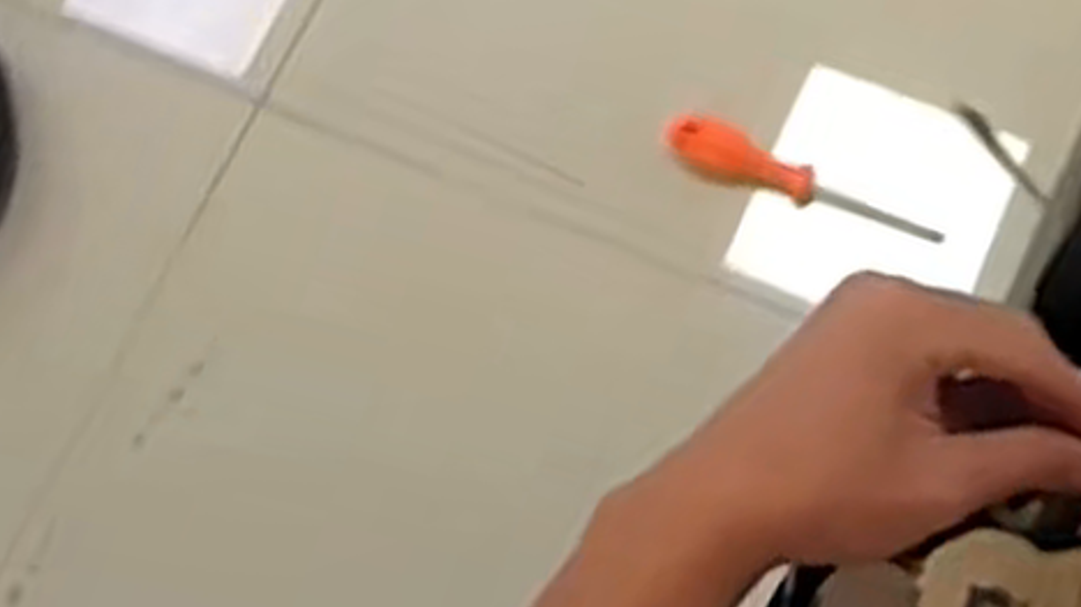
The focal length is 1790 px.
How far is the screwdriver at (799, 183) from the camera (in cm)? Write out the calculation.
Edges: (678, 116), (935, 246)
Physical span across the view ≈ 19.8 cm
Apparent span = √((935 - 678)² + (246 - 116)²) = 288 px
Distance = focal length × physical span / apparent span = 1790 × 19.8 / 288 = 123.1 cm
